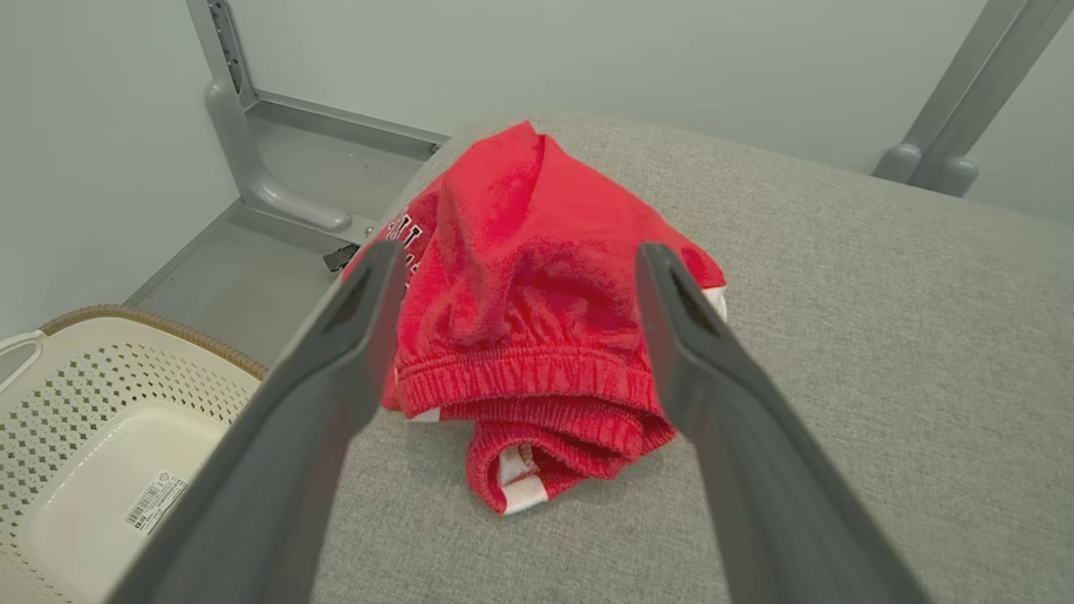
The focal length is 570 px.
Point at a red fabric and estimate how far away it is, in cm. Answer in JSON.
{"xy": [521, 355], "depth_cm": 20.4}
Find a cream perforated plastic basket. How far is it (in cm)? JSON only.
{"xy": [38, 487], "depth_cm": 58.5}
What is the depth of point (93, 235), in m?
0.591
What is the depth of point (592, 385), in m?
0.213
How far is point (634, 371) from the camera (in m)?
0.227
